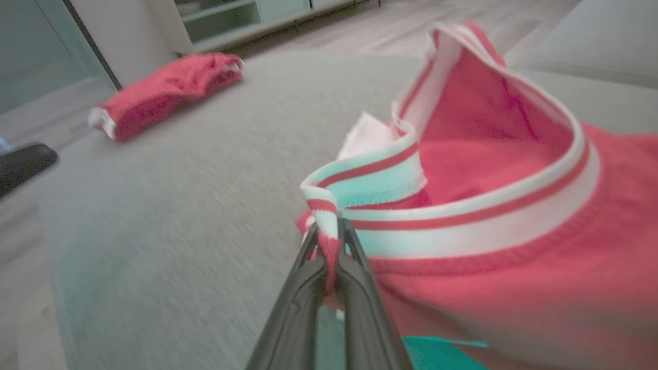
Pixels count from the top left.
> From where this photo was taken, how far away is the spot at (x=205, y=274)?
~155 millimeters
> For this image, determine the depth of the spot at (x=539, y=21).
~1962 millimeters
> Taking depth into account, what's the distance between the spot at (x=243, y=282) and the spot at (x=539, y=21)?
~2717 millimeters
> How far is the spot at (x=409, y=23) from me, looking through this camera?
~2423 millimeters
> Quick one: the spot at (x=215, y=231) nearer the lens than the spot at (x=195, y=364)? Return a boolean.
False
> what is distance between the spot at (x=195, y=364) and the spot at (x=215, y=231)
~86 millimeters
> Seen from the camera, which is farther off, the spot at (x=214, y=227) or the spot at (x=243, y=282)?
The spot at (x=214, y=227)
